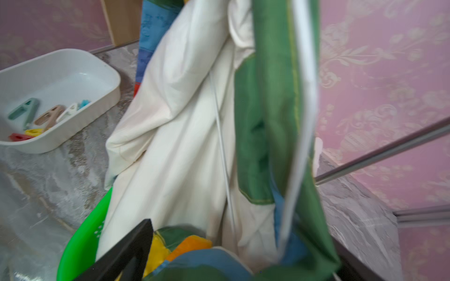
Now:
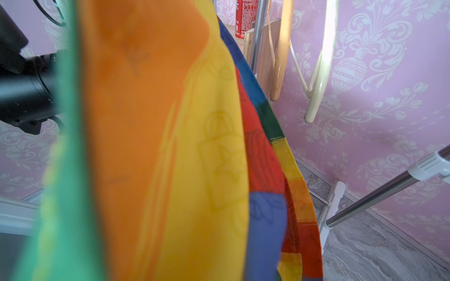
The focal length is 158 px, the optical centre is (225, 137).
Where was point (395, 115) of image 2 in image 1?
[409, 53]
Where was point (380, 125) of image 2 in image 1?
[386, 69]
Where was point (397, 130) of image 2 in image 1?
[403, 74]
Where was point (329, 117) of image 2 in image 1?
[328, 58]
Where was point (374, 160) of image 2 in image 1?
[361, 112]
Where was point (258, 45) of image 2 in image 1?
out of view
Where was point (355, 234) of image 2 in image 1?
[329, 189]
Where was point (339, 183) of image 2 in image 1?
[317, 138]
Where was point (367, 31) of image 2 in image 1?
out of view
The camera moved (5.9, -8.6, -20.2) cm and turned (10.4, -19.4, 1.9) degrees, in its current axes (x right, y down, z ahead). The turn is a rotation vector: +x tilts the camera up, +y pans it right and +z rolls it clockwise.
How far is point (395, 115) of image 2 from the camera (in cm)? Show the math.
In image 1: (409, 53)
Lens distortion: small, but non-square pixels can throw off triangulation
Depth by eye ≈ 43.7 cm
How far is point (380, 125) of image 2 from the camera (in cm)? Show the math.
In image 1: (386, 69)
Lens distortion: small
Corrected for the turn = (386, 69) rotated by (-10.4, 19.4, -1.9) degrees = (529, 63)
Parallax in x = 529 - 380 = 149 px
Pixels from centre = 529 - 225 = 304 px
Depth = (focal length × move right - pixels from centre × move ahead) / parallax = (158 × 5.9 - 304 × (-20.2)) / 149 = (932.2 - (-6140.8)) / 149 = 7073 / 149 = 47.5 cm
